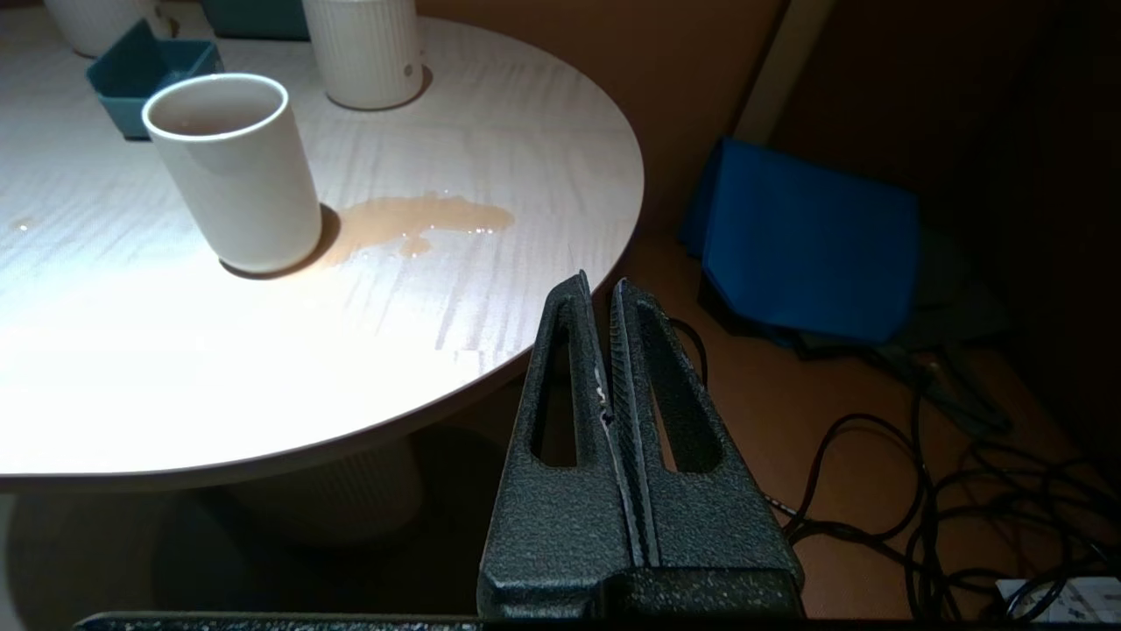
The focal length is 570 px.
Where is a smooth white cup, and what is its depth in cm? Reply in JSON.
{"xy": [223, 154], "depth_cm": 28.3}
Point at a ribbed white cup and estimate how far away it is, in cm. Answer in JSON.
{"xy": [91, 29], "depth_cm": 52.7}
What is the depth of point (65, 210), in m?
0.391
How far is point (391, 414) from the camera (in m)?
0.290
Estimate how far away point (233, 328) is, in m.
0.326
